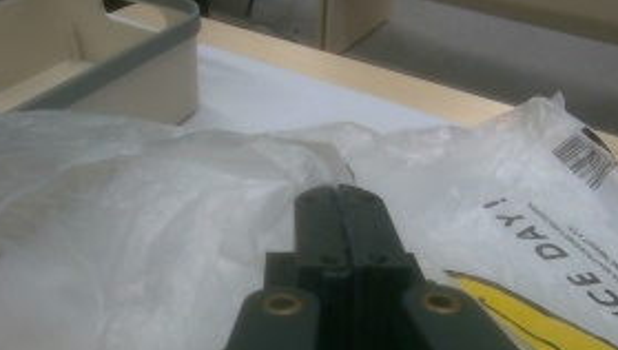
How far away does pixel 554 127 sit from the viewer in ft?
1.033

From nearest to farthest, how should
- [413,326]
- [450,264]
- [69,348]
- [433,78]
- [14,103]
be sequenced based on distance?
[413,326], [69,348], [450,264], [14,103], [433,78]

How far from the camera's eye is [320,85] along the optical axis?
0.478m

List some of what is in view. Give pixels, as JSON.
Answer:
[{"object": "bag", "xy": [156, 227]}]

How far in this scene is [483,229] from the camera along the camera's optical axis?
1.004 ft

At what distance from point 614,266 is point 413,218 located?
0.114m

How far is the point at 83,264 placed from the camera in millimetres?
290

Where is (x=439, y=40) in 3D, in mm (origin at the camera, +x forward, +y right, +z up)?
(2240, 593, 610)

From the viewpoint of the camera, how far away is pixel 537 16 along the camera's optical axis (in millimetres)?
1509

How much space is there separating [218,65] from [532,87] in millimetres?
1769

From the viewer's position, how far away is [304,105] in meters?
0.448

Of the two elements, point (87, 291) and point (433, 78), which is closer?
point (87, 291)

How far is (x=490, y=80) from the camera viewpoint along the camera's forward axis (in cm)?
197.9

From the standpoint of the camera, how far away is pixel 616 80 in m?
2.029

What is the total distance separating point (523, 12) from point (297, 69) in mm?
1247

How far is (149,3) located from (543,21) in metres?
1.418

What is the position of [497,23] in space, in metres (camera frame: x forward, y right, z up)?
(2.431, 0.925, 0.747)

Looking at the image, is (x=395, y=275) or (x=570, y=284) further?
(x=570, y=284)
